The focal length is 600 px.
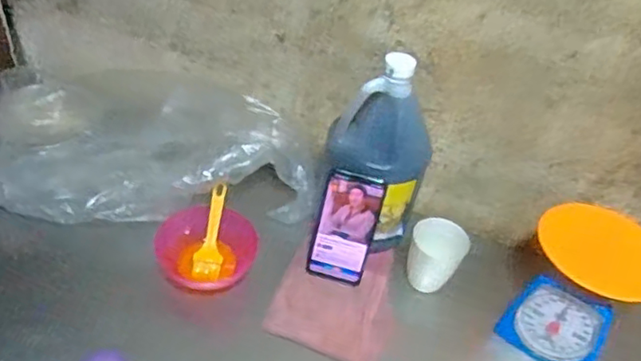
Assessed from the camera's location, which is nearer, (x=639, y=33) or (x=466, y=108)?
(x=639, y=33)

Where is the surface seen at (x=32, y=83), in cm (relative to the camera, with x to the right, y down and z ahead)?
(-47.5, -16.0, 95.9)

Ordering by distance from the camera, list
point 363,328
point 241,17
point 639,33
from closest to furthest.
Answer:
point 639,33 → point 363,328 → point 241,17

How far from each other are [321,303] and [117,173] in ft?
1.298

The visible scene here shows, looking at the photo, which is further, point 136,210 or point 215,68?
point 215,68

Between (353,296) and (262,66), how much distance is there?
38.6cm

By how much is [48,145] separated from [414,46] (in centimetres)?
57.7

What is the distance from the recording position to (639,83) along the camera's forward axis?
0.760 m

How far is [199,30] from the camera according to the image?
0.949 meters

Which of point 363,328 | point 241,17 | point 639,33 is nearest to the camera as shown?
point 639,33

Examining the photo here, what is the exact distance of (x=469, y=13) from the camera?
78.0 centimetres

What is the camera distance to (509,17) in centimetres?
77.0

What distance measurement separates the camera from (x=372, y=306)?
0.836 m

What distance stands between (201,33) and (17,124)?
1.050ft

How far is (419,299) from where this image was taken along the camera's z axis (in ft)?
2.973

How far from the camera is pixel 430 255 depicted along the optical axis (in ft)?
2.748

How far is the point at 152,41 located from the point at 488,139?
22.33 inches

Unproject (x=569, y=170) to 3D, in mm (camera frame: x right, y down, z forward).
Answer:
(353, -14, 871)

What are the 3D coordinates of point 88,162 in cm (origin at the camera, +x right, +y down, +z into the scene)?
(-37.4, -3.0, 93.9)

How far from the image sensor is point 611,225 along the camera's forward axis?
30.47 inches

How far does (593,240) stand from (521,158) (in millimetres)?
170

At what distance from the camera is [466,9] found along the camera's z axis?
779mm

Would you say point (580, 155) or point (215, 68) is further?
point (215, 68)
